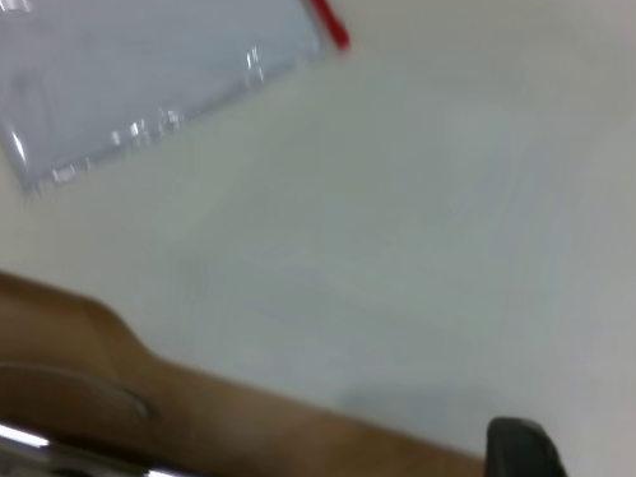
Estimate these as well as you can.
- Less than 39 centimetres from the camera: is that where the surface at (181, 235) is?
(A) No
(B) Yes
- (A)
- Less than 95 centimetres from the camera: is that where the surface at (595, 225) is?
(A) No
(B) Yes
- (B)
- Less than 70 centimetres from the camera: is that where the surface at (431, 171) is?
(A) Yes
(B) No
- (A)
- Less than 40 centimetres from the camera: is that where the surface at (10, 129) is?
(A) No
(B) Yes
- (A)
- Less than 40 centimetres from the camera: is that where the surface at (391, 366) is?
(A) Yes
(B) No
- (B)
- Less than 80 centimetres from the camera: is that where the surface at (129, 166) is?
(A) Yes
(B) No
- (A)
